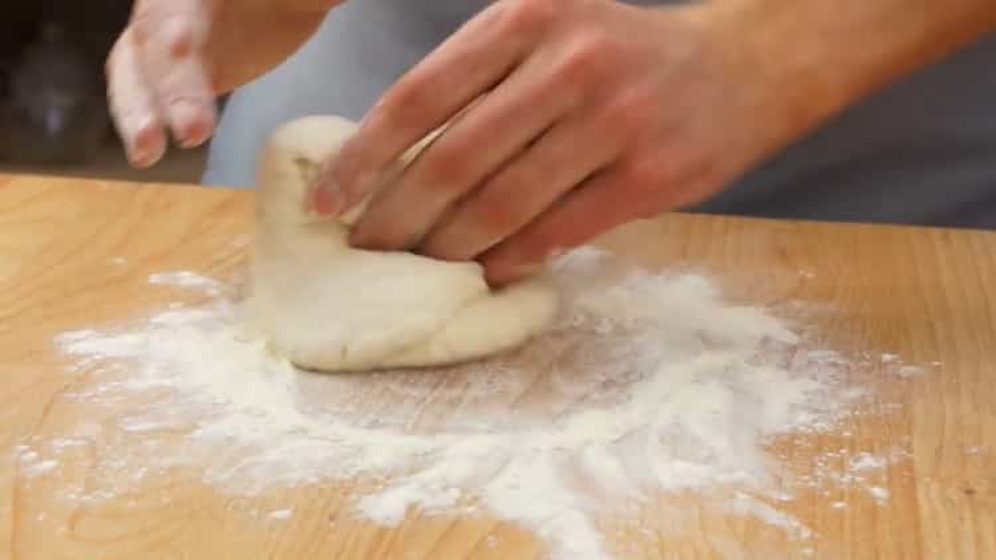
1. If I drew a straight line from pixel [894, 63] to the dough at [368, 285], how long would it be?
218 millimetres
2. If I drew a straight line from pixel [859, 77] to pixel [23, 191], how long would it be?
362 millimetres
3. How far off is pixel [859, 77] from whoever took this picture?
778 millimetres
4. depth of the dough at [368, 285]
756 millimetres
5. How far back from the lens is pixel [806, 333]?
774 millimetres
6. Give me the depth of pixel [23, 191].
891 millimetres
